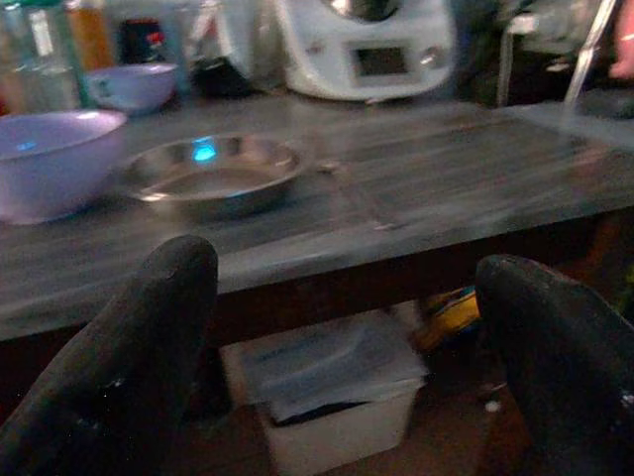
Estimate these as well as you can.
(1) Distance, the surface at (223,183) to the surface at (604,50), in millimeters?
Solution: 688
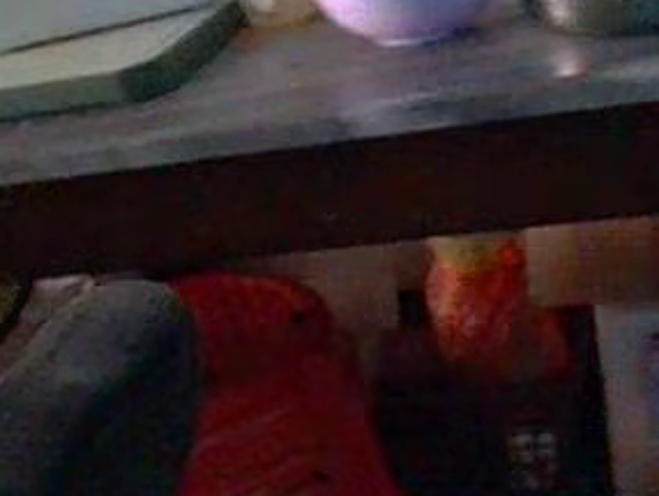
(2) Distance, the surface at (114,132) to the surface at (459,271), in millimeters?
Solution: 648
